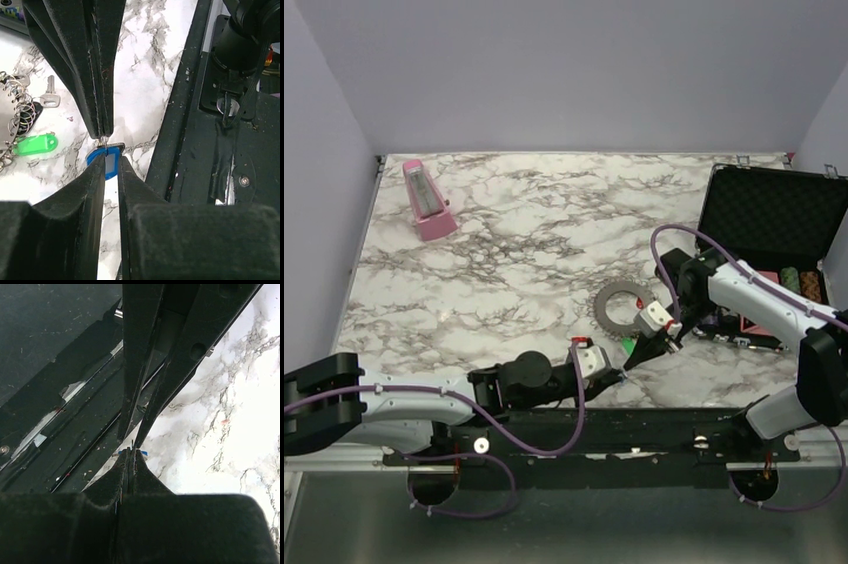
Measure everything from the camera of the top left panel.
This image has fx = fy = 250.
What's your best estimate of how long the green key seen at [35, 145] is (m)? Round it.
0.05 m
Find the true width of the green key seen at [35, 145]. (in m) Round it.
0.02 m
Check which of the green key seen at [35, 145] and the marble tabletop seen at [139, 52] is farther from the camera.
The marble tabletop
